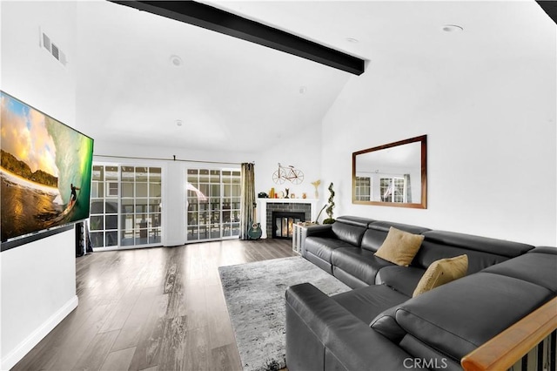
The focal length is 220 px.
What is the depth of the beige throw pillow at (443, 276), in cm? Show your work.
Edge pixels: (414, 289), (468, 266)
Physical size ≈ 36.2 cm
Size in the image = √((468 − 414)² + (289 − 266)²) = 59 px
Depth = focal length × physical size / size in the image = 220 × 36.2 / 59 = 135.0 cm
